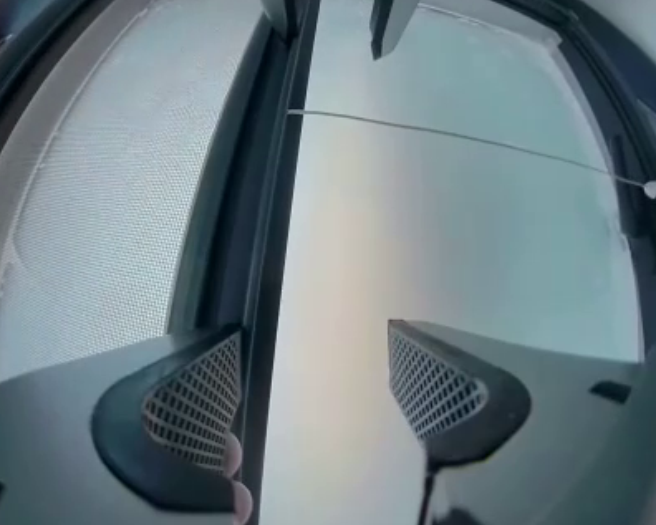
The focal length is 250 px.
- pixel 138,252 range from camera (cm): 17.0
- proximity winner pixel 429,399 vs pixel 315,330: pixel 429,399
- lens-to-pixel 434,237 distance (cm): 19.3
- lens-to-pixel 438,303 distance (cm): 18.5
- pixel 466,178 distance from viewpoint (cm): 20.6
